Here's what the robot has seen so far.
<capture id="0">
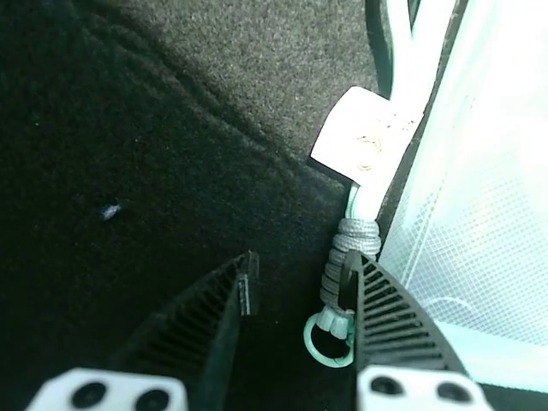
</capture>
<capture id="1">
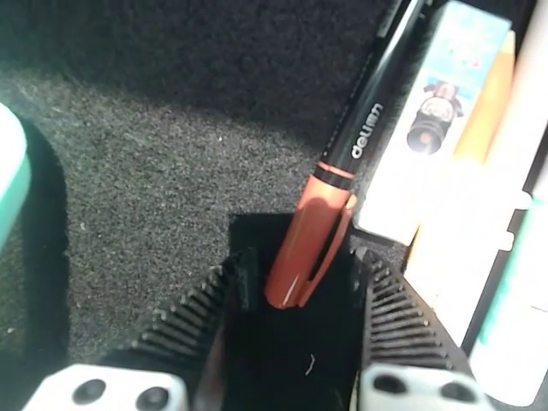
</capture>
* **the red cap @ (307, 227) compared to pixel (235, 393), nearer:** The red cap @ (307, 227)
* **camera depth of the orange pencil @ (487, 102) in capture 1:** 11cm
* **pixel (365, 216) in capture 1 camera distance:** 12cm
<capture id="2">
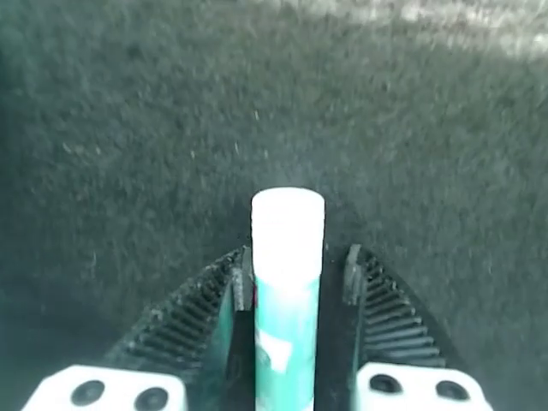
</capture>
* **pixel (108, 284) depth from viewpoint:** 13cm
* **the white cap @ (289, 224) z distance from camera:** 10cm
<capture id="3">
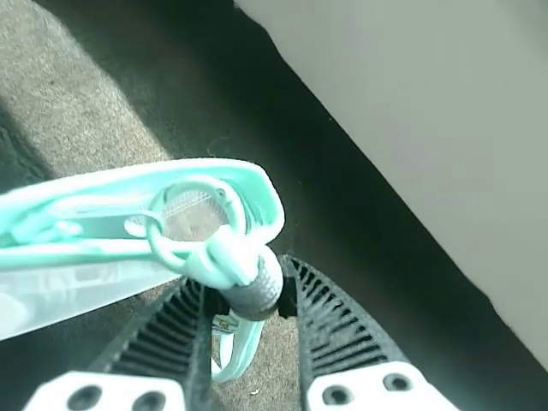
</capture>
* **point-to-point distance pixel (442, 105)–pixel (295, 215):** 17cm
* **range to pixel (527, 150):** 31cm
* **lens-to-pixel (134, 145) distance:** 35cm
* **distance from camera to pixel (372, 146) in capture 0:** 14cm
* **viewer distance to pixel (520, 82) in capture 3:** 28cm
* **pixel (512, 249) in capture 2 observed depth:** 13cm
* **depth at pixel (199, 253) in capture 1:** 13cm
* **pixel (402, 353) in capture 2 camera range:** 9cm
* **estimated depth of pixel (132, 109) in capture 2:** 11cm
